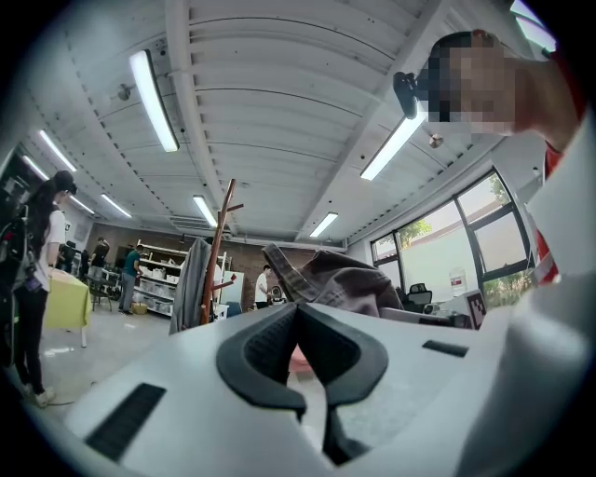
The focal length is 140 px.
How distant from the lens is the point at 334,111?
3.953 feet

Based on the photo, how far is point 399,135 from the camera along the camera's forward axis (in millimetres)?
1065

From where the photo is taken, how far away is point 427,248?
2.412 metres

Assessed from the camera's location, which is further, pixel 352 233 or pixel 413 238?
pixel 352 233

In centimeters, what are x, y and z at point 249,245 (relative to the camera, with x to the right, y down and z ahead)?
(-151.9, 25.0, 419.5)

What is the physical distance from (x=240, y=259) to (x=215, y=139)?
3.264m

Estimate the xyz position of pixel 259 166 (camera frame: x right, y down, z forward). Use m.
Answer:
(-0.595, -1.085, 1.970)

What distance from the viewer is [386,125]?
1.264m

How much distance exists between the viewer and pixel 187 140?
4.607ft

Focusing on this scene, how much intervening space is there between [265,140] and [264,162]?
0.382 metres

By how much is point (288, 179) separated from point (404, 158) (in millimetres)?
1895

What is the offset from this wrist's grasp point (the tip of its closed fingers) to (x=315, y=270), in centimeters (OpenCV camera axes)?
(1.7, -0.3, 9.7)

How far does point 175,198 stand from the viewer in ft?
8.585

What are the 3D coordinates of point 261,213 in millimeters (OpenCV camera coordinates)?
(-896, -569, 3299)

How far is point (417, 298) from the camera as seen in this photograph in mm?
2006

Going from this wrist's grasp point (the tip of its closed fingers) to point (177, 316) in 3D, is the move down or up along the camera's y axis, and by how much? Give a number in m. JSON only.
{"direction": "down", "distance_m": 0.270}

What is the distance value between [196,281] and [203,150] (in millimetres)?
1878

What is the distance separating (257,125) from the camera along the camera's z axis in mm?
1363

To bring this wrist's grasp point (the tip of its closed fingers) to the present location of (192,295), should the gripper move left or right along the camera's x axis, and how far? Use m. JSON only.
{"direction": "left", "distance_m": 0.451}

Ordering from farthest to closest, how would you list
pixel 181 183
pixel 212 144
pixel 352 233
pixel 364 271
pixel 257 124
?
pixel 352 233, pixel 181 183, pixel 212 144, pixel 257 124, pixel 364 271

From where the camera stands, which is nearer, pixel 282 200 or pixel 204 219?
pixel 282 200

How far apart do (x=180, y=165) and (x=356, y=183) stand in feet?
10.091

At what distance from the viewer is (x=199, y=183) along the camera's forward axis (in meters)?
2.250

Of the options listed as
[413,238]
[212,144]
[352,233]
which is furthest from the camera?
[352,233]

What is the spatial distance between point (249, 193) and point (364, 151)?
2104mm

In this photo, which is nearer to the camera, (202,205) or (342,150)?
(342,150)

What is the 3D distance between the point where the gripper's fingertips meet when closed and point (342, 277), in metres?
0.087
